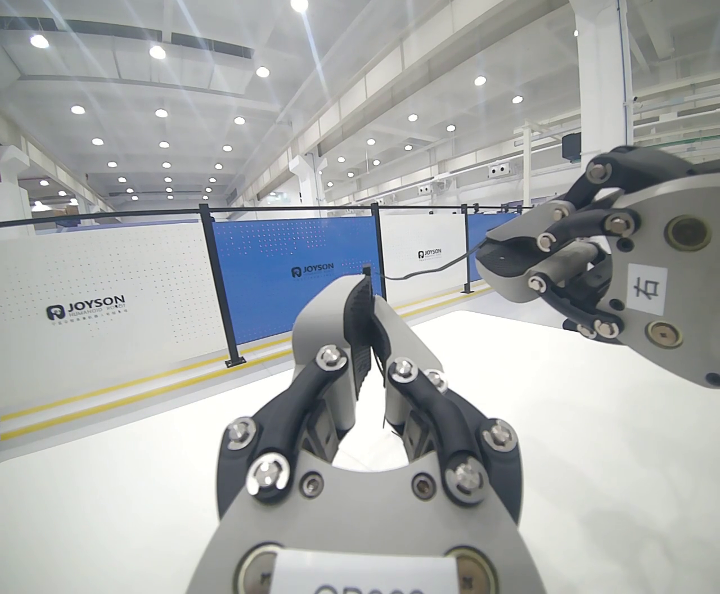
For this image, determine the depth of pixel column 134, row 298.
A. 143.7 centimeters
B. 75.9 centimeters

A. 143.7 centimeters

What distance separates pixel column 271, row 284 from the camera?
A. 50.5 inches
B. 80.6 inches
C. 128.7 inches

B. 80.6 inches

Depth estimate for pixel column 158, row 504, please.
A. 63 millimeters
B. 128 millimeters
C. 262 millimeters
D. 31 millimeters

C. 262 millimeters

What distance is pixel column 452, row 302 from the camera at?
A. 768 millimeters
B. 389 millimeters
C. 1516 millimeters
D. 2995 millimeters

D. 2995 millimeters

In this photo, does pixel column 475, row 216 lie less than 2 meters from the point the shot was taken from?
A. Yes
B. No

B. No

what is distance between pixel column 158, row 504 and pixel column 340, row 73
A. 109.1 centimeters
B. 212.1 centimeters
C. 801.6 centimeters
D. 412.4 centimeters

C. 801.6 centimeters

